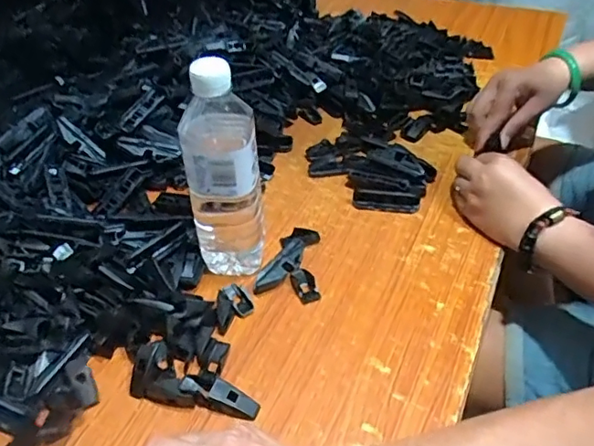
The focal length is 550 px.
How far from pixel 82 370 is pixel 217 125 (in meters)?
0.241

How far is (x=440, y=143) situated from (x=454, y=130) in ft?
0.126

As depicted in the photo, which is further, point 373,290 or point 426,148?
point 426,148

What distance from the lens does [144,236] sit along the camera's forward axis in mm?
565

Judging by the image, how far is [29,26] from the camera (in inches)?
36.75

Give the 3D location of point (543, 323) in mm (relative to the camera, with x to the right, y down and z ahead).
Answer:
(269, 110, 600)

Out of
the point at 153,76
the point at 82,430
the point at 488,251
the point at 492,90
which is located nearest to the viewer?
the point at 82,430

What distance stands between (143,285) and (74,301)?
0.201 ft

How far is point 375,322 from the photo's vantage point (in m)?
0.505

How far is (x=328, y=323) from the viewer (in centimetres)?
50.4

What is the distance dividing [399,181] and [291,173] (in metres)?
0.138

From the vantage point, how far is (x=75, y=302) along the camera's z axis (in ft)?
1.609

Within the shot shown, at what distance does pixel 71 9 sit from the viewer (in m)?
0.956

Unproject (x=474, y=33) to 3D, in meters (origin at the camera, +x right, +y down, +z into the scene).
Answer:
(0.377, -0.402, 1.166)

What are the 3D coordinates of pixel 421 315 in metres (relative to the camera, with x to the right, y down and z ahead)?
(0.116, 0.086, 0.509)

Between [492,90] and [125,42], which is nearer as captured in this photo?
[492,90]

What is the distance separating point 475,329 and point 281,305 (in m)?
0.178

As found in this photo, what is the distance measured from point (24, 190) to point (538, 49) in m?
1.048

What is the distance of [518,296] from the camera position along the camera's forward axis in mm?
630

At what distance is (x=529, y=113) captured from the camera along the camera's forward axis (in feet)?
2.223

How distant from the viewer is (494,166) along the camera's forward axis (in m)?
0.566

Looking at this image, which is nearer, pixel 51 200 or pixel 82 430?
pixel 82 430

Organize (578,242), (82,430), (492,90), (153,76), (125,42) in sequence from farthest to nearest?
(125,42) > (153,76) > (492,90) > (578,242) > (82,430)
